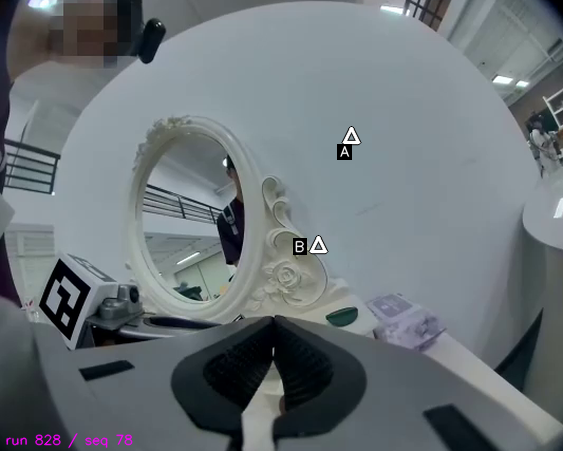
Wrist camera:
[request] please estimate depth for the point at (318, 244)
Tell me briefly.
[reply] 0.385 m.
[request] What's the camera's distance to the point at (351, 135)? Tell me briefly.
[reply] 0.396 m.
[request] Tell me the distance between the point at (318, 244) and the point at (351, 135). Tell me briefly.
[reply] approx 0.311 m
